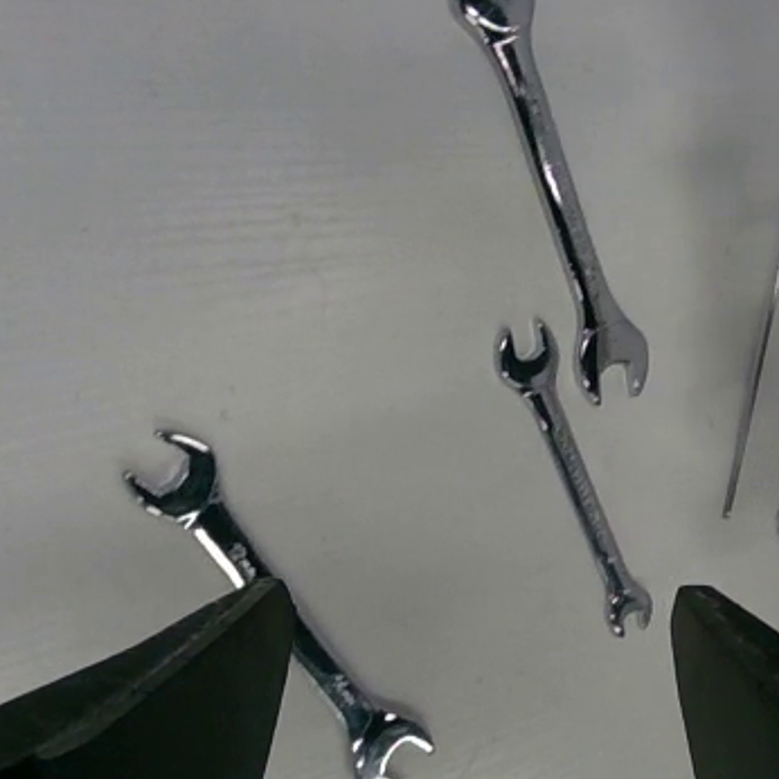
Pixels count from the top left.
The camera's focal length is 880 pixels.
the large wrench seen at (496, 14) distance from fingertips: 21.0 cm.
the small open-ended wrench seen at (527, 374) distance from fingertips: 16.8 cm.
